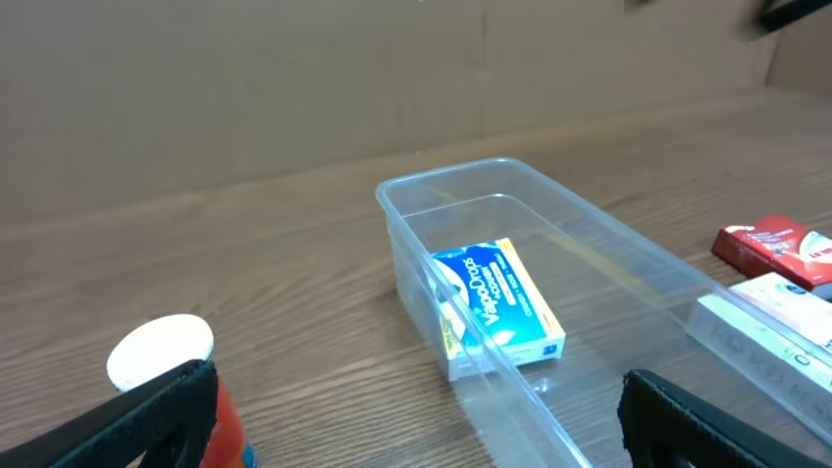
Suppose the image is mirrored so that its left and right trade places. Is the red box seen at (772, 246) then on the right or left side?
left
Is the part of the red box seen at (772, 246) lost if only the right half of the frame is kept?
no
